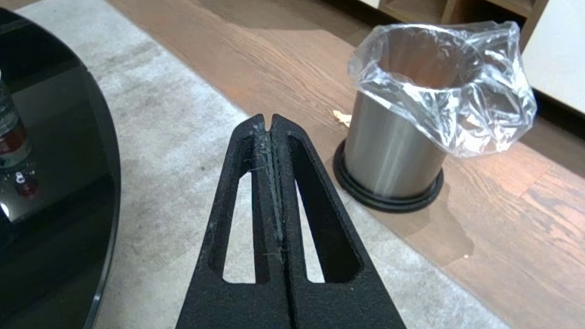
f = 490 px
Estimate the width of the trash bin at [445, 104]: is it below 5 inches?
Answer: no
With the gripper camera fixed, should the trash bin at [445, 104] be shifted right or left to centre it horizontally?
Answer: left
